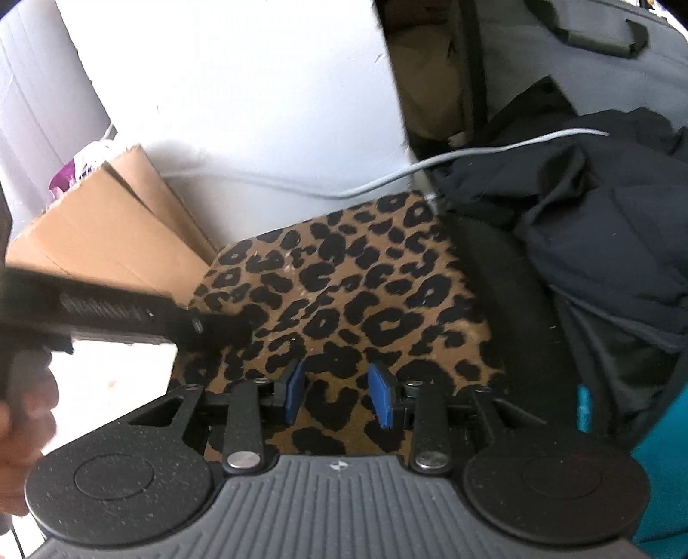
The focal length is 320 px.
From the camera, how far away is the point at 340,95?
0.193 m

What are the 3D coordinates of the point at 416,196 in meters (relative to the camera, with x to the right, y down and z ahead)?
(0.061, -0.077, 0.242)

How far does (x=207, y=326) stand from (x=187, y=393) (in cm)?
8.9

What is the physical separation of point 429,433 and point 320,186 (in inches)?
8.56

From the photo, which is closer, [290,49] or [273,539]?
[273,539]

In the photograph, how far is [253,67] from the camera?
175 millimetres

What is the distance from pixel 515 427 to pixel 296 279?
0.589 ft

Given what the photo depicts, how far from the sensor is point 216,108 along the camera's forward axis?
19.6 cm

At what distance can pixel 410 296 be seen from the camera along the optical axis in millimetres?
189

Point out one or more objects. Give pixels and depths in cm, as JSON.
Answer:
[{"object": "leopard-print garment", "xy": [356, 296], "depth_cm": 20.0}]

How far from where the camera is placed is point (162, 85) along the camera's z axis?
0.584 feet

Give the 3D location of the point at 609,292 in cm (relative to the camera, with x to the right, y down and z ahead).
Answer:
(19.7, -0.1, 17.1)

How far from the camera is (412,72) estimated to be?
428 mm

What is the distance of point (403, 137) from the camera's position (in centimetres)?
21.5

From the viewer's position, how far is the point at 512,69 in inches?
12.91

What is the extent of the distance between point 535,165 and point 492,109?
0.781 feet

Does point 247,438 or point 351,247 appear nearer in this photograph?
point 247,438

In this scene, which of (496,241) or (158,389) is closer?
(496,241)
